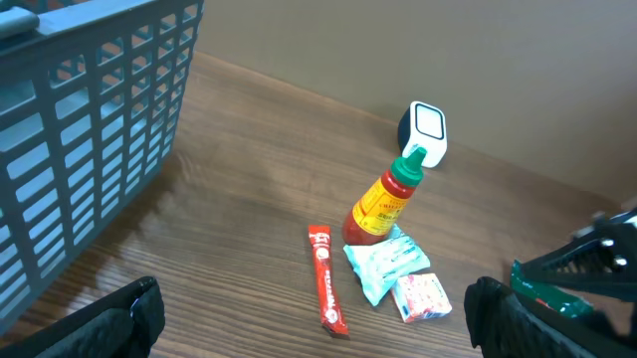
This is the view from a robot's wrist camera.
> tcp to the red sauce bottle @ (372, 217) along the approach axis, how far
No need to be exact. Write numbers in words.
thirty centimetres
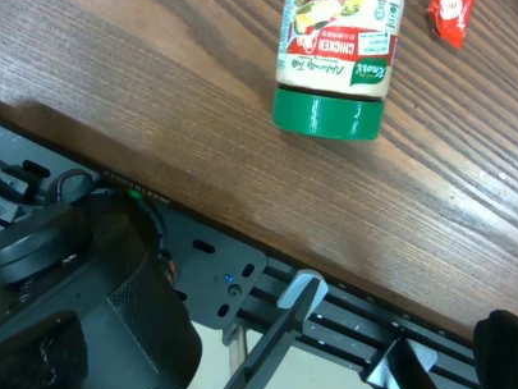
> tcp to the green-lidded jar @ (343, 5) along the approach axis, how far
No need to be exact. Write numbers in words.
sixteen centimetres
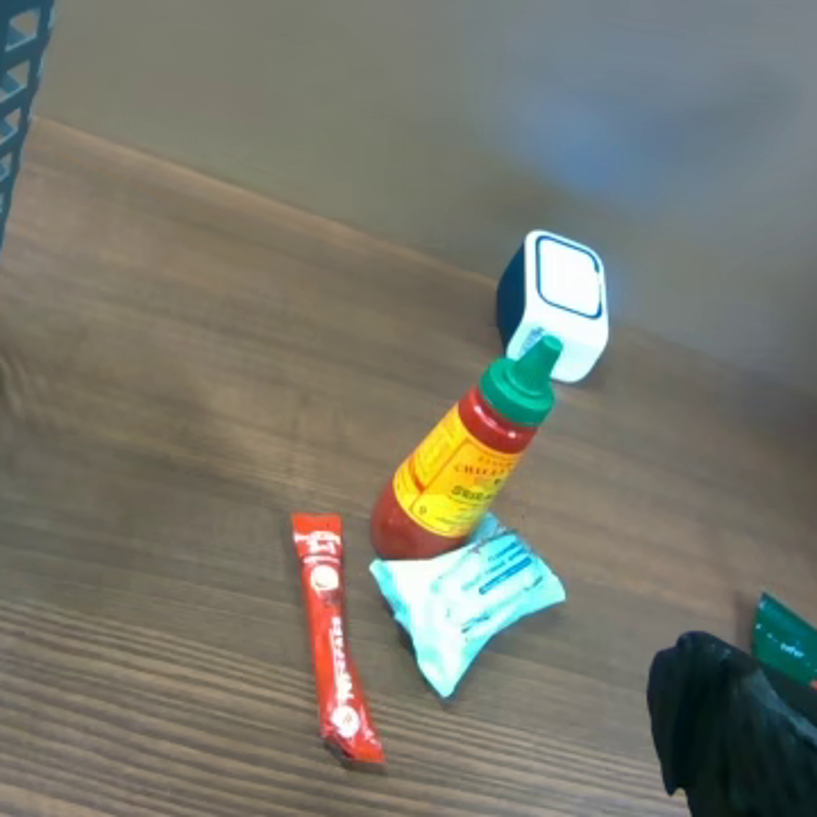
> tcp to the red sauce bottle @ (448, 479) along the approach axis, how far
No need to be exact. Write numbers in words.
thirty centimetres
